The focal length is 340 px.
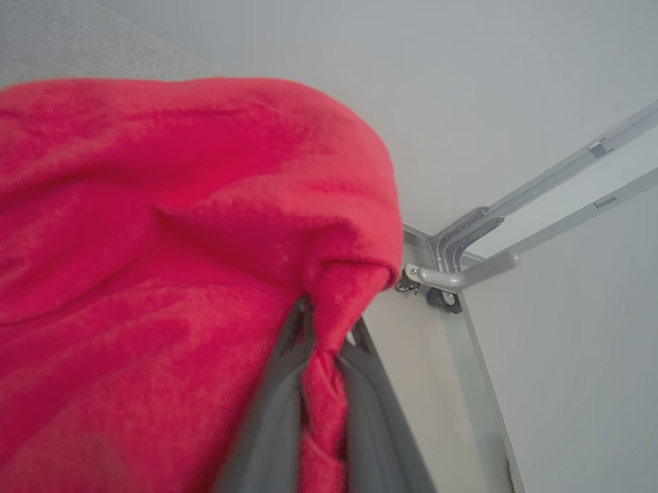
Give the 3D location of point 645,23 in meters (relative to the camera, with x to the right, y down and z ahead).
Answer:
(0.480, -0.340, 0.520)

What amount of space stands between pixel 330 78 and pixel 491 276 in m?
0.568

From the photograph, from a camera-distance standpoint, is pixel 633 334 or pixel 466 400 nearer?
pixel 633 334

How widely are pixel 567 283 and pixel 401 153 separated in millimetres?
419

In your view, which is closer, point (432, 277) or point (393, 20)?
point (393, 20)

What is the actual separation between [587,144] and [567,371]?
0.467 meters

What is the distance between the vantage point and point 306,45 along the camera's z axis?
1.739 ft

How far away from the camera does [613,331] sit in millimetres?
563

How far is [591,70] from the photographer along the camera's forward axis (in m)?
0.584

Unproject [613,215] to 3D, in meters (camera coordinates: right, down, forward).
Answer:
(0.544, -0.060, 0.651)

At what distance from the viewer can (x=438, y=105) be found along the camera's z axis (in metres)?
0.631

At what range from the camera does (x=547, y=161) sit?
75.4 cm

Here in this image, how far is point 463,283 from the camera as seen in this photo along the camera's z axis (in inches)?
33.99

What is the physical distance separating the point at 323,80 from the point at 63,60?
1.465 ft

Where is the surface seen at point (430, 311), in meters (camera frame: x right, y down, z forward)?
(0.262, 0.169, 0.873)

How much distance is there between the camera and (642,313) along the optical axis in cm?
54.0

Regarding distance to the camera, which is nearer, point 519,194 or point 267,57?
point 267,57

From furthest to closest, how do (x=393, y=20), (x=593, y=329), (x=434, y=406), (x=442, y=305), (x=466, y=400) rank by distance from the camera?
(x=442, y=305), (x=466, y=400), (x=434, y=406), (x=593, y=329), (x=393, y=20)

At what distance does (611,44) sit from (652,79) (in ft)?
0.423

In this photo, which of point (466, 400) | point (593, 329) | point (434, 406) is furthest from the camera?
point (466, 400)

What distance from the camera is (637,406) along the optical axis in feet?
1.579

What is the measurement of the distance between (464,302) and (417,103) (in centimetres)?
48.7

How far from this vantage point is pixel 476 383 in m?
0.827
